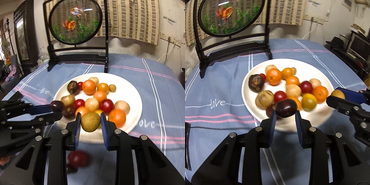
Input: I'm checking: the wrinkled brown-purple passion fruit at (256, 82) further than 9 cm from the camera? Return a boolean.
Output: True
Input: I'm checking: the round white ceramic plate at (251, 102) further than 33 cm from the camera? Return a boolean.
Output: False
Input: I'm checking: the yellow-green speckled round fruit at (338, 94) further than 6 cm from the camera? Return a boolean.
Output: True
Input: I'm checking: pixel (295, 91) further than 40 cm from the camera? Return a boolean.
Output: False
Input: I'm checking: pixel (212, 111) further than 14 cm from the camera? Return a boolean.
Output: True
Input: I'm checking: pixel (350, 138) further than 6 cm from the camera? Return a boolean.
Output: True
